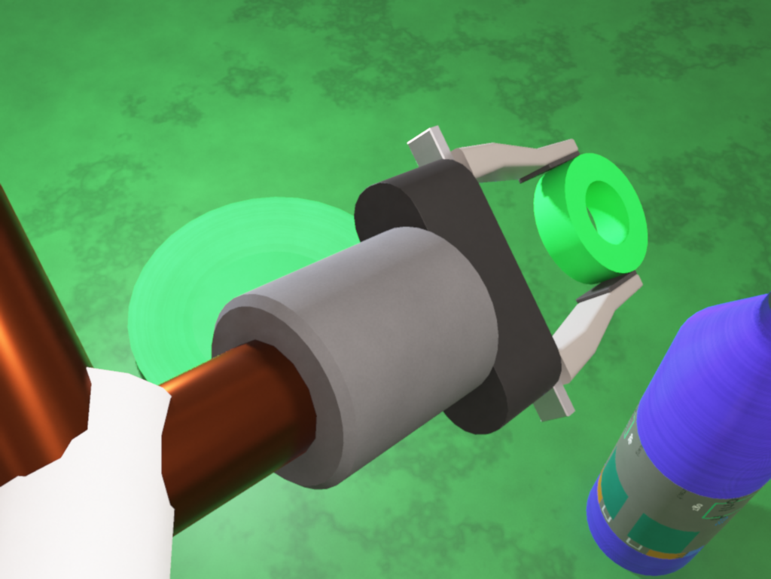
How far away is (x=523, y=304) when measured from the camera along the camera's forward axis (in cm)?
33.4

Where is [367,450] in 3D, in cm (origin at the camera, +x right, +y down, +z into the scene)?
(-0.5, 5.0, 26.4)

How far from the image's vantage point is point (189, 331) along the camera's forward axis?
74.8 centimetres

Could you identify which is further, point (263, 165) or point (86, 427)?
point (263, 165)

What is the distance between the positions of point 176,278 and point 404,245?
512mm

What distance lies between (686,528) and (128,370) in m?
0.458

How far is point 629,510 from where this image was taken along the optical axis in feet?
1.897

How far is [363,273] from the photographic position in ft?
0.916

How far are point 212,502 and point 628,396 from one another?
0.547 meters

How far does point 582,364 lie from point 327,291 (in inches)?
5.40

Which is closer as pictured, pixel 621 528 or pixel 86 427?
pixel 86 427

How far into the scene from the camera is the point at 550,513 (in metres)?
0.664

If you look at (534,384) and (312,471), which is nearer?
(312,471)

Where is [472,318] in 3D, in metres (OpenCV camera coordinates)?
(0.030, 0.010, 0.292)

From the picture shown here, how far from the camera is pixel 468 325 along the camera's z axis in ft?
0.954

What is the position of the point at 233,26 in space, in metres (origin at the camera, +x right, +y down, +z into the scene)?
(-0.176, -0.303, 0.989)

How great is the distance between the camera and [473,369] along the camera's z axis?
0.297 metres

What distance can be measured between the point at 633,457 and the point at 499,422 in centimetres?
25.8

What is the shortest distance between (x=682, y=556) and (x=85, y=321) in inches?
20.61

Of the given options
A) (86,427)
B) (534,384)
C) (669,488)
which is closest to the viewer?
(86,427)

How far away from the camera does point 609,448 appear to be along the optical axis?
0.695 metres

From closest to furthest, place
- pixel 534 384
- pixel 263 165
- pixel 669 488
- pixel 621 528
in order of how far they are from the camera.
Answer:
pixel 534 384
pixel 669 488
pixel 621 528
pixel 263 165

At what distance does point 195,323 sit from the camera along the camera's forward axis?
29.70 inches
